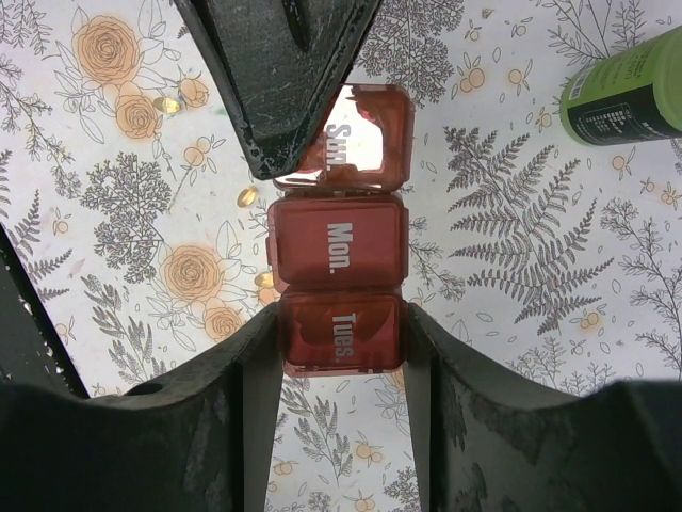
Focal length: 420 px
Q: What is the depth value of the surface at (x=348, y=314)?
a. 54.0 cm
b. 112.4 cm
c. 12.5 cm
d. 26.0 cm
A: c. 12.5 cm
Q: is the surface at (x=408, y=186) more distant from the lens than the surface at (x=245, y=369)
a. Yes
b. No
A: a. Yes
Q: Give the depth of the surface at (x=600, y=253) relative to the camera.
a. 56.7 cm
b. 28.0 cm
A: b. 28.0 cm
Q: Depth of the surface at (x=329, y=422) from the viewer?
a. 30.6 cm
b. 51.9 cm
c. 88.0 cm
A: a. 30.6 cm
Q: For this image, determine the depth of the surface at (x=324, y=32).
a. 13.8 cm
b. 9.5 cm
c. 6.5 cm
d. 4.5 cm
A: b. 9.5 cm
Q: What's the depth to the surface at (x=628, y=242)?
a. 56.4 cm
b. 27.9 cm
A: b. 27.9 cm
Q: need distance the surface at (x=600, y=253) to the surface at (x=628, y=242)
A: 1.9 cm
